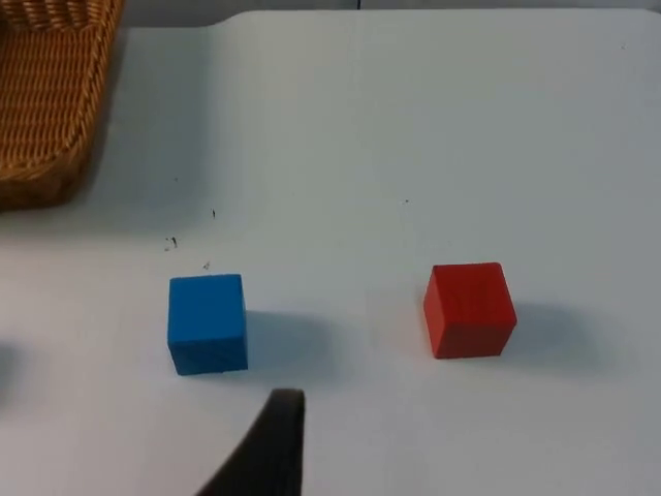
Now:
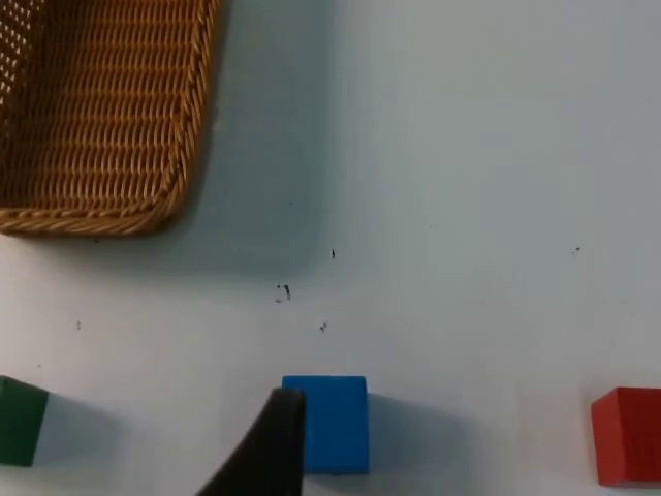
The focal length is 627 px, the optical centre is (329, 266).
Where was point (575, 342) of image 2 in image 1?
[410, 263]
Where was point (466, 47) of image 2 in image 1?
[317, 72]
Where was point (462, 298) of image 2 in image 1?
[321, 238]
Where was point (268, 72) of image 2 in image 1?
[155, 88]
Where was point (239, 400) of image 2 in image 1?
[130, 324]
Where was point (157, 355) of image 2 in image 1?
[54, 295]
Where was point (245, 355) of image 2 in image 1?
[136, 290]
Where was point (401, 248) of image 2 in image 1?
[271, 206]
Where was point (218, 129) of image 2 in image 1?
[112, 127]
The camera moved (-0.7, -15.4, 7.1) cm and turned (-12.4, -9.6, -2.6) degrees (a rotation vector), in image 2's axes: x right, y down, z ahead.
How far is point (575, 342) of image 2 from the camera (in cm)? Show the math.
Same point in image 1: (410, 263)
Lens distortion: small
Corrected for the turn = (410, 263) rotated by (12.4, 9.6, 2.6) degrees = (527, 128)
Parallax in y = 128 − 342 = -214 px
Pixels from centre = 128 − 266 = -138 px
Depth = (focal length × move down − pixels from centre × move ahead) ÷ parallax = (627 × (-15.4) − (-138) × 7.1) ÷ (-214) = (-9655.8 − (-979.8)) ÷ (-214) = -8676 ÷ (-214) = 40.5 cm
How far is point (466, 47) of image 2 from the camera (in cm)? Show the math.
Same point in image 1: (317, 72)
Lens distortion: small
Corrected for the turn = (317, 72) rotated by (12.4, 9.6, 2.6) degrees = (440, -92)
Parallax in y = -92 − 47 = -139 px
Pixels from centre = -92 − 266 = -358 px
Depth = (focal length × move down − pixels from centre × move ahead) ÷ parallax = (627 × (-15.4) − (-358) × 7.1) ÷ (-139) = (-9655.8 − (-2541.8)) ÷ (-139) = -7114 ÷ (-139) = 51.2 cm
